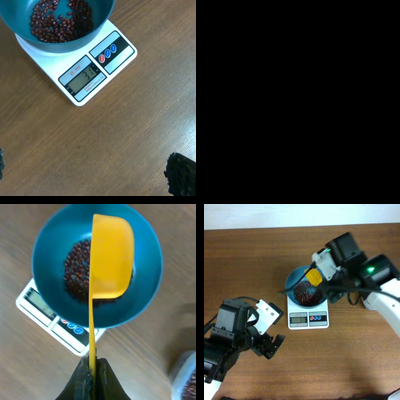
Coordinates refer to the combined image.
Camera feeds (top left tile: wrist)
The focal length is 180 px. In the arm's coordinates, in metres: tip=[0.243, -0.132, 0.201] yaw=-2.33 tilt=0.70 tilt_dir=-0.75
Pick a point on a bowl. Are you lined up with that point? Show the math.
Bowl: pixel (17, 19)
Spot straight below the gripper: (87, 148)
Error right in the picture ≈ -0.112 m
Error up in the picture ≈ 0.197 m
Picture right, in the arm's axes = (cos(yaw), sin(yaw)) = (cos(-2.33), sin(-2.33)) = (-0.688, -0.725)
Picture up, in the arm's axes = (-sin(yaw), cos(yaw)) = (0.725, -0.688)
Move = error right × picture right + error up × picture up = -0.112 × (-0.688, -0.725) + 0.197 × (0.725, -0.688) = (0.220, -0.054) m
Goal = tip + move = (0.243, -0.132) + (0.220, -0.054) = (0.463, -0.186) m
Length of the move = √(0.220² + (-0.054)²) = 0.227 m
Lined up (within 0.02 m)? 0.227 ≥ 0.02, so no
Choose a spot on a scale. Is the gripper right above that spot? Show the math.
Scale: pixel (87, 76)
Spot straight below the gripper: (87, 148)
Error right in the picture ≈ -0.002 m
Error up in the picture ≈ 0.121 m
Picture right, in the arm's axes = (cos(yaw), sin(yaw)) = (cos(-2.33), sin(-2.33)) = (-0.688, -0.725)
Picture up, in the arm's axes = (-sin(yaw), cos(yaw)) = (0.725, -0.688)
Move = error right × picture right + error up × picture up = -0.002 × (-0.688, -0.725) + 0.121 × (0.725, -0.688) = (0.089, -0.082) m
Goal = tip + move = (0.243, -0.132) + (0.089, -0.082) = (0.332, -0.214) m
Length of the move = √(0.089² + (-0.082)²) = 0.121 m
Lined up (within 0.02 m)? 0.121 ≥ 0.02, so no
